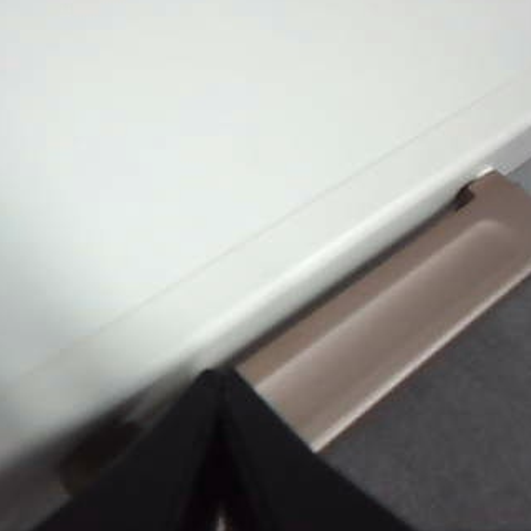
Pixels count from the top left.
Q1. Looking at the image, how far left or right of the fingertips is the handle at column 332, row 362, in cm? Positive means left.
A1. -2.3

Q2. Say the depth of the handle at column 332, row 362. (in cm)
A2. 15.5

